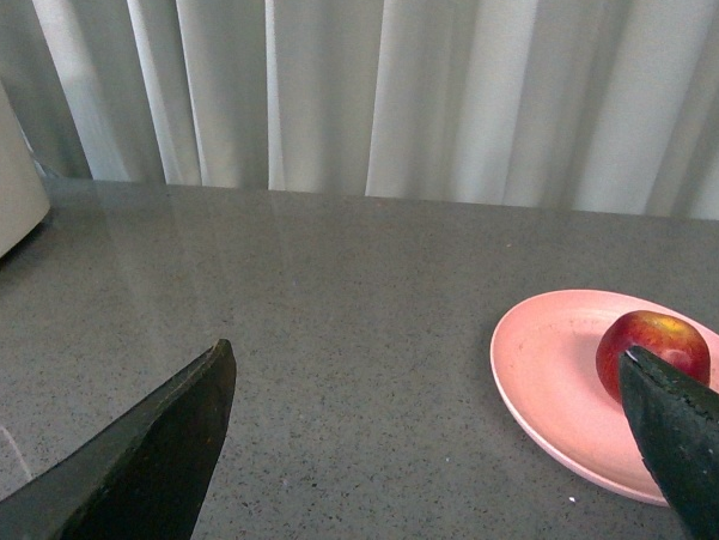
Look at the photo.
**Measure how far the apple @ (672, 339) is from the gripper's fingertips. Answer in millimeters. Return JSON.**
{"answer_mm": 334}

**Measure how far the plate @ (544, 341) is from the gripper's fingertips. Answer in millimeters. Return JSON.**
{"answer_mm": 391}

